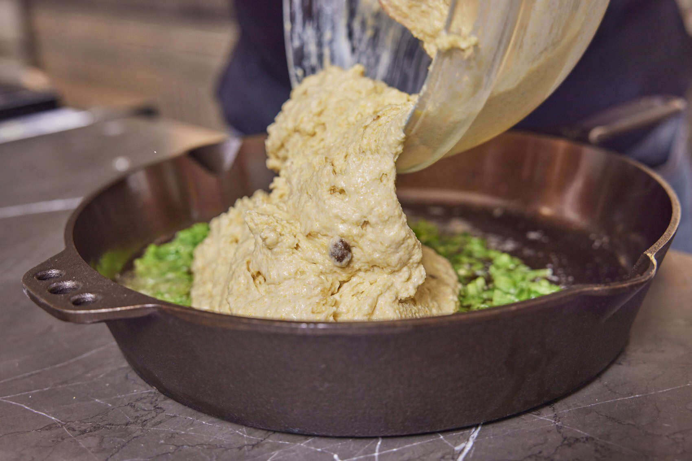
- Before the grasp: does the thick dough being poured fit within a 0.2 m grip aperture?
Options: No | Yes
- Yes
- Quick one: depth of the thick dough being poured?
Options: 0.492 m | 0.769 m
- 0.492 m
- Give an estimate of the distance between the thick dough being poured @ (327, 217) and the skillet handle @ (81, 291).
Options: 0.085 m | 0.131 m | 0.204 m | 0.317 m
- 0.131 m
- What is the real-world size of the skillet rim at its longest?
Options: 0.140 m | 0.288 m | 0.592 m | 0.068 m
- 0.288 m
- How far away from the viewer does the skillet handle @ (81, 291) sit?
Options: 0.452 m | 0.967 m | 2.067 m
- 0.452 m
